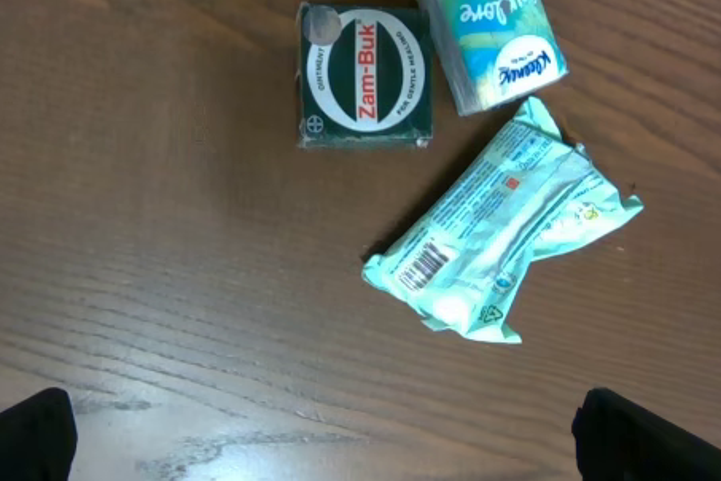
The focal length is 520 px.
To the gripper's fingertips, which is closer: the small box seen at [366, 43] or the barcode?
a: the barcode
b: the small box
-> a: the barcode
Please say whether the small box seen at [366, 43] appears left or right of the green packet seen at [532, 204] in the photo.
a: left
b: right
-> a: left
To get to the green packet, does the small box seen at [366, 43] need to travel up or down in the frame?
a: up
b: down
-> b: down
